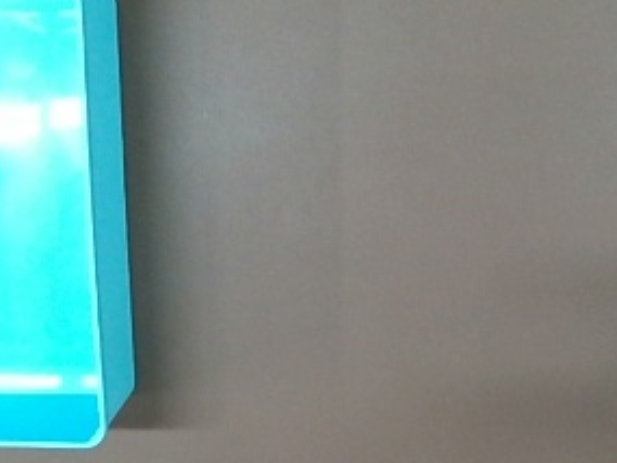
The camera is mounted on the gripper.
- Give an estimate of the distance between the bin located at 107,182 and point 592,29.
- approx 0.358 meters
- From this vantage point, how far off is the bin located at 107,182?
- Roughly 0.597 meters from the viewpoint.
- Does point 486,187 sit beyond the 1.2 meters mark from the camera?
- nope
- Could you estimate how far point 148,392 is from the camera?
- The camera is 0.650 meters from point 148,392.
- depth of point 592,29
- Depth: 0.602 meters.
